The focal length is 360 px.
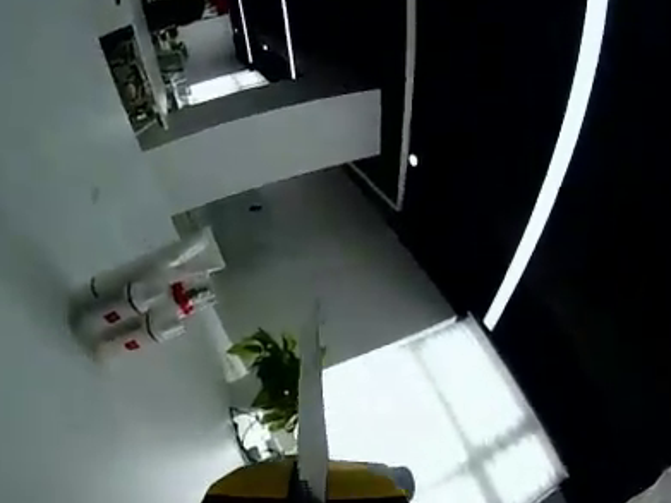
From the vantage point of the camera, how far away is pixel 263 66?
5.602 m

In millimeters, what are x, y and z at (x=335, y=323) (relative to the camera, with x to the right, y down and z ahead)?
(3, 602, 3002)

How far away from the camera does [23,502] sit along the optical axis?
4.96 inches

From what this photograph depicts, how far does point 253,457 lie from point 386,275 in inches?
99.59

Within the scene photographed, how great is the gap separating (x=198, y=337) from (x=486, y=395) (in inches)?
99.33

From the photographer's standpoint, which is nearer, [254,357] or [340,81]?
[254,357]

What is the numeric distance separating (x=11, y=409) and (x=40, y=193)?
26.2cm

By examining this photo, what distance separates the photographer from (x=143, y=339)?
355 mm

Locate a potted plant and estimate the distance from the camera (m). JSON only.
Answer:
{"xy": [275, 373], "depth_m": 1.166}

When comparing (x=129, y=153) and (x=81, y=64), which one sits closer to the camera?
(x=81, y=64)

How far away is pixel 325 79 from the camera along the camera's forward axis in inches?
122.09

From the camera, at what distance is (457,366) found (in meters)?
2.811

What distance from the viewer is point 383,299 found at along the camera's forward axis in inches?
125.67

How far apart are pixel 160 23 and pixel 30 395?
175.63 inches

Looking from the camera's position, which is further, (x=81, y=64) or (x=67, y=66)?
(x=81, y=64)

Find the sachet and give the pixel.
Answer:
(313, 393)

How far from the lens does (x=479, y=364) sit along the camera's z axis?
111.19 inches

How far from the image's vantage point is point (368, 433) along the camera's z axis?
2418 mm

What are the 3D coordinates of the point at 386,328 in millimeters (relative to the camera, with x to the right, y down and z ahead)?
(442, 646, 3008)
